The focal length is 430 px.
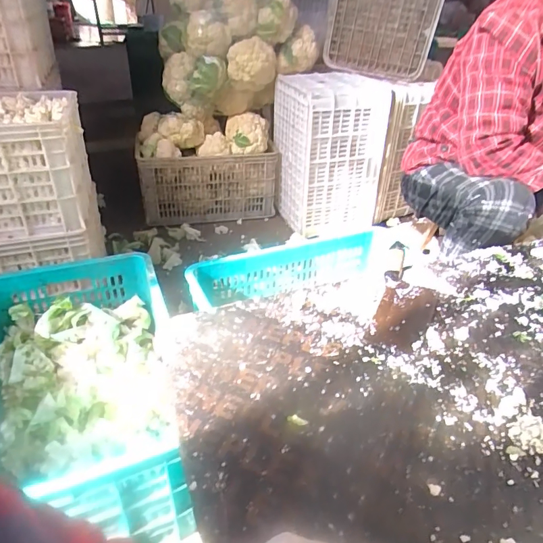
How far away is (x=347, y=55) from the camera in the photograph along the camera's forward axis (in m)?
1.591

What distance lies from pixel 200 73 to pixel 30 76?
0.571m

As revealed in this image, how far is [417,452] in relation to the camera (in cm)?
46.5

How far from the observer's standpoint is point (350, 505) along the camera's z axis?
42.2 cm

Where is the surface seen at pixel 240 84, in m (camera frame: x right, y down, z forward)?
(-0.115, -0.687, 1.583)

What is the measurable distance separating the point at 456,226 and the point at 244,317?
57.2 cm

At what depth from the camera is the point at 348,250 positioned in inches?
43.62

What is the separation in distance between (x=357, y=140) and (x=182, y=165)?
0.616m

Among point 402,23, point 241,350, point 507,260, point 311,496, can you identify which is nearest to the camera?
point 311,496

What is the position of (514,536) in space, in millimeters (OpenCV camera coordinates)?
(221, 241, 393)

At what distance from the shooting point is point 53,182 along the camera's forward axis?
973 mm

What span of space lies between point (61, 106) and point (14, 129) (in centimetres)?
20.9

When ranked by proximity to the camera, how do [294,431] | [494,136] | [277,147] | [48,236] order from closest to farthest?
[294,431]
[494,136]
[48,236]
[277,147]

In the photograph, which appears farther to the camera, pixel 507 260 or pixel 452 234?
pixel 452 234

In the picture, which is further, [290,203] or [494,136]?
[290,203]

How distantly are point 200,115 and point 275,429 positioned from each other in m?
1.432

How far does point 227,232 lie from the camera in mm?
1700

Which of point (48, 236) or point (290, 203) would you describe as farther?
point (290, 203)

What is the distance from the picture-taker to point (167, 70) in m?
1.568

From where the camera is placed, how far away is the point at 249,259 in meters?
0.976

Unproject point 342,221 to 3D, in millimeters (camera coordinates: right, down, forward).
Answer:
(272, -189, 1646)

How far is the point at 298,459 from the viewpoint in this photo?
1.511 ft

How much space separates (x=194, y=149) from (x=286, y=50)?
1.580 feet
